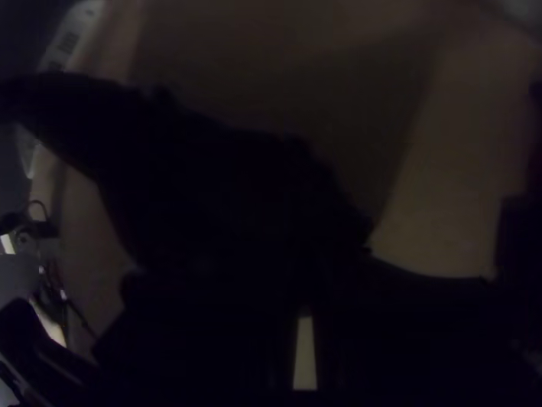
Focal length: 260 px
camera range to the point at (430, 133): 20.9 cm
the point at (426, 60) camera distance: 20.9 cm
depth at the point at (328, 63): 24.7 cm
